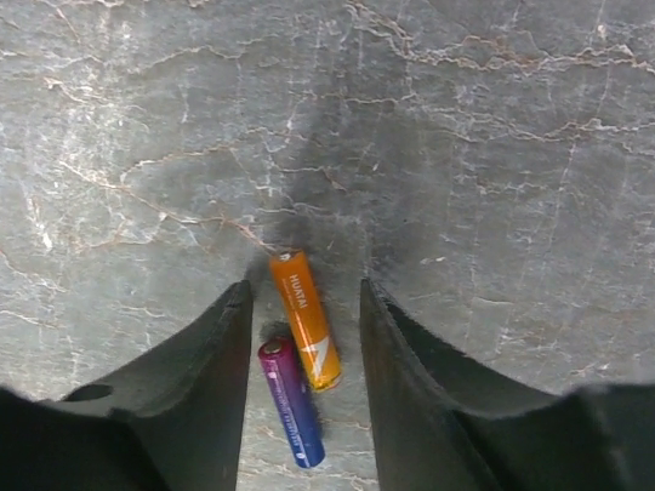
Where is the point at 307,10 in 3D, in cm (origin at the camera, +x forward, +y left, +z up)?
(12.9, 0.5, 5.9)

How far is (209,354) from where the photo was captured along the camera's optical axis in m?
0.09

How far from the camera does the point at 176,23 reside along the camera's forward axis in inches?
5.05

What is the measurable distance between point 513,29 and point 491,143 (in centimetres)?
2.9

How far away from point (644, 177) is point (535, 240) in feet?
0.11

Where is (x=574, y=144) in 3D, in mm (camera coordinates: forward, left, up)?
(146, -68, 28)

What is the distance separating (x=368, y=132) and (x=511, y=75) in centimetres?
4.0

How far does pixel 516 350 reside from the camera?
168 mm

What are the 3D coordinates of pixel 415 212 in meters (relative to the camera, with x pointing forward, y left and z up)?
(0.150, -0.025, 0.009)

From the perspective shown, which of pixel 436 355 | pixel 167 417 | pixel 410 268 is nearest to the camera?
pixel 167 417

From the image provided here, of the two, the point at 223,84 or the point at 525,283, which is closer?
the point at 223,84

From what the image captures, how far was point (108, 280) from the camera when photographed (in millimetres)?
151

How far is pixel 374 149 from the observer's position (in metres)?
0.14

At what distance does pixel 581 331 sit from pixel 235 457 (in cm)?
11.5

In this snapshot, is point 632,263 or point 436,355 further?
point 632,263

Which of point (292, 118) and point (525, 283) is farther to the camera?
point (525, 283)

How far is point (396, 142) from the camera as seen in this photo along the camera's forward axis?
143mm

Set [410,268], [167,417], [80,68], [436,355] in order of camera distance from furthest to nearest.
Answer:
[410,268]
[80,68]
[436,355]
[167,417]

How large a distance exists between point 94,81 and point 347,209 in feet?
0.25

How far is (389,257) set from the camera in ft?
0.51

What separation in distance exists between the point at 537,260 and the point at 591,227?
0.058ft

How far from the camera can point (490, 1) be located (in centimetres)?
13.1

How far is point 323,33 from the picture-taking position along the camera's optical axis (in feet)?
0.43
